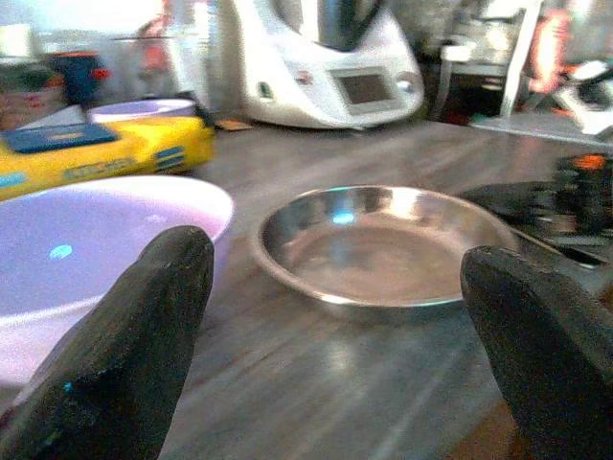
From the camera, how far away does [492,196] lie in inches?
12.27

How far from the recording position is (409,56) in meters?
0.707

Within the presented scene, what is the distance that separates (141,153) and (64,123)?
0.184 metres

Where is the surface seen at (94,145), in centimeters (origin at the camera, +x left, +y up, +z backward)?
(20.6, 7.9, -36.6)

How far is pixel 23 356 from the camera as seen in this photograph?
137 mm

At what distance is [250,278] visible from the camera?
245 millimetres

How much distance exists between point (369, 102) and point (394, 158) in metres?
0.170

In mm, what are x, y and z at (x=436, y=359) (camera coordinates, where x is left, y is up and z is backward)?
(-60, -63, -185)

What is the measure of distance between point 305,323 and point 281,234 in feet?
0.241

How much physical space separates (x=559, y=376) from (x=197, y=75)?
0.704 meters

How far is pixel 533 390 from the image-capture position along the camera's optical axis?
0.238 feet

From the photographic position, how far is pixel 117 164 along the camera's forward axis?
0.355m

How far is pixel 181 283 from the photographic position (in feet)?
0.258

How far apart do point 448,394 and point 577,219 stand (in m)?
0.172

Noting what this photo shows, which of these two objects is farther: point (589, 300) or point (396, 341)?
point (396, 341)

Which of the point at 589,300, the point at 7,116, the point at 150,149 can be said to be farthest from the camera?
the point at 7,116

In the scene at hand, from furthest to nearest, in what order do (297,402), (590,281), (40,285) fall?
(590,281), (40,285), (297,402)

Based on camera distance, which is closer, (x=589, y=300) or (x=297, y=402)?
(x=589, y=300)

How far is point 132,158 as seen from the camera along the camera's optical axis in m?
0.366

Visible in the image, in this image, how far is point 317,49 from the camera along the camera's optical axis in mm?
616

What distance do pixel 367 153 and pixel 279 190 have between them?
173mm

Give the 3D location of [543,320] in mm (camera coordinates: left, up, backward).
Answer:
(-42, -17, -69)

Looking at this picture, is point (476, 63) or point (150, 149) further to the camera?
point (476, 63)
